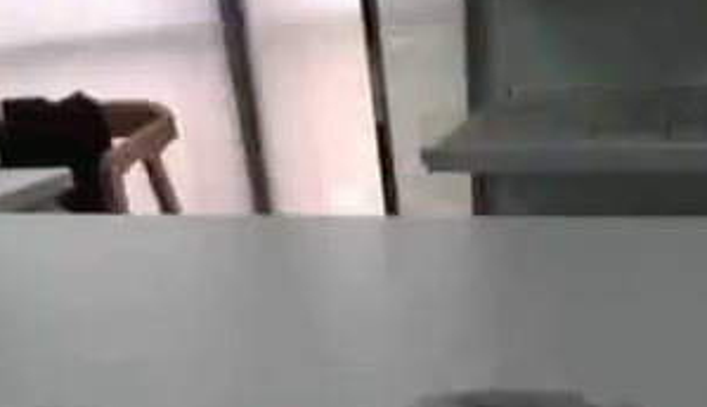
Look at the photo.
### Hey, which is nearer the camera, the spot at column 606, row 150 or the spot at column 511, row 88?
Closer: the spot at column 606, row 150

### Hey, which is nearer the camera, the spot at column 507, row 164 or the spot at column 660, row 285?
Closer: the spot at column 660, row 285

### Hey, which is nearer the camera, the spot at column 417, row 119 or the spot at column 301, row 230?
Closer: the spot at column 301, row 230

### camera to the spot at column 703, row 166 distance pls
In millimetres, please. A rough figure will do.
It's roughly 1054 mm from the lens.

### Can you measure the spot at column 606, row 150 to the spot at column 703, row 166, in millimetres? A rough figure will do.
approx 134 mm

